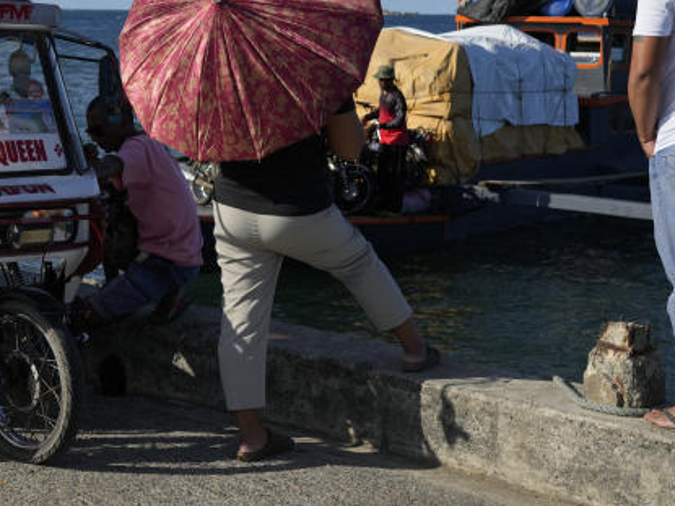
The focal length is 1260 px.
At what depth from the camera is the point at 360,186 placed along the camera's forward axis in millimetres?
18165

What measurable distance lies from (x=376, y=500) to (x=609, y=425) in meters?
0.99

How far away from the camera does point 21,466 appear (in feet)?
18.6

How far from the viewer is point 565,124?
2212cm

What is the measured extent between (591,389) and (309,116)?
1662 millimetres

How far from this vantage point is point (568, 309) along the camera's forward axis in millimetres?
17274

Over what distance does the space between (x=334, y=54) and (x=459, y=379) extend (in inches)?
65.4

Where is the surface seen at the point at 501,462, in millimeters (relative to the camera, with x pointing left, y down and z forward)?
(-702, 908, 5634)

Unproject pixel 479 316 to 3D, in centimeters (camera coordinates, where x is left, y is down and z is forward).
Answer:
(-179, 80, 1649)

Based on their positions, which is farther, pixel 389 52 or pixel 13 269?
pixel 389 52

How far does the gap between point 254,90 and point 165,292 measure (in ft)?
6.26

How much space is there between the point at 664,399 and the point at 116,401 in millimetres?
2898

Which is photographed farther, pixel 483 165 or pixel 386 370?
pixel 483 165

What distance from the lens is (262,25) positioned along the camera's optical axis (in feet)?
17.1

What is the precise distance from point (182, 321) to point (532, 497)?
224cm

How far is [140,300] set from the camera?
6.68 m

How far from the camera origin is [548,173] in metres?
22.6

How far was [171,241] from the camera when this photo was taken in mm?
6727

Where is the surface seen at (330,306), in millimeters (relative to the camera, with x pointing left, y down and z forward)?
(96, 683, 16223)

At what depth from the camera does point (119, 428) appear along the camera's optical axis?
249 inches

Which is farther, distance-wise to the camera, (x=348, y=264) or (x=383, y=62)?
(x=383, y=62)
